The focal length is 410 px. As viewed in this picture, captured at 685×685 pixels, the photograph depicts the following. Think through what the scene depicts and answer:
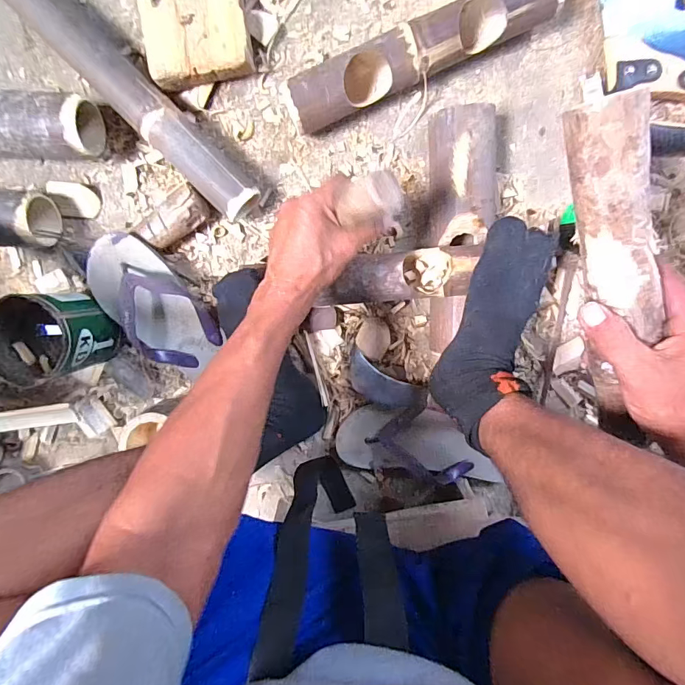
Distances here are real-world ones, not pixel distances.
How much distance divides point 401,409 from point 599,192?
355 millimetres

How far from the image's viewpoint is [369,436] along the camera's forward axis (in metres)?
0.575

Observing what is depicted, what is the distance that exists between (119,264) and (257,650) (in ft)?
1.401

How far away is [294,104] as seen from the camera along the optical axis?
0.442 meters

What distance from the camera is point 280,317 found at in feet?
1.176

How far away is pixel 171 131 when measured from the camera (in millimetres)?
452

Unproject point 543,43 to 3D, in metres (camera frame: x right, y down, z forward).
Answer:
(0.246, -0.366, 0.480)

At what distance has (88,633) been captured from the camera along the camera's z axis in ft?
0.695

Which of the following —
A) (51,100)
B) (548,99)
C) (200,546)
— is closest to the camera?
(200,546)

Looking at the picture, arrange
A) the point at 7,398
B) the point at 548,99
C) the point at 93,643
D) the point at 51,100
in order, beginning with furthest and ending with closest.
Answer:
the point at 7,398 > the point at 548,99 > the point at 51,100 > the point at 93,643

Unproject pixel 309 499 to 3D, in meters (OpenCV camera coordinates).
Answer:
(-0.036, 0.171, 0.466)

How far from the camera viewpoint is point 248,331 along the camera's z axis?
13.89 inches

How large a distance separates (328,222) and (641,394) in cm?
28.5

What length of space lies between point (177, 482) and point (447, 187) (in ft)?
1.335

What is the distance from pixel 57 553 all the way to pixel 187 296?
1.012 feet

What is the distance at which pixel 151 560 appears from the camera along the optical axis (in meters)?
0.265

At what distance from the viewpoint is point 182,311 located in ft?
1.755

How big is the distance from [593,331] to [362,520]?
0.892 ft

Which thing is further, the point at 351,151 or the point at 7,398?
the point at 7,398

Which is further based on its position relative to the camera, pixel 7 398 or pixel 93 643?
pixel 7 398

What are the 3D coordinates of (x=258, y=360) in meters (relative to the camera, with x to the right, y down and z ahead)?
(-0.070, 0.014, 0.344)

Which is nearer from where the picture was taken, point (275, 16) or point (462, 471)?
point (275, 16)

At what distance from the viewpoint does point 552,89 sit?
492 mm
